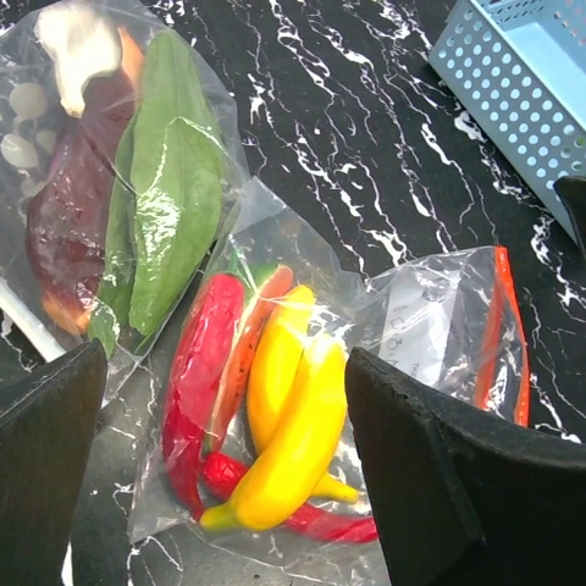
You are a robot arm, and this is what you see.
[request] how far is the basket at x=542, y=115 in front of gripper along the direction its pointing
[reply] The basket is 32.9 cm ahead.
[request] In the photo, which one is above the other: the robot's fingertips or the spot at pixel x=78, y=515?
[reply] In the photo, the robot's fingertips are above the spot at pixel x=78, y=515.
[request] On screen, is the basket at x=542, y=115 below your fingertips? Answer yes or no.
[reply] No.
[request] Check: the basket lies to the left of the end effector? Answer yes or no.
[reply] No.
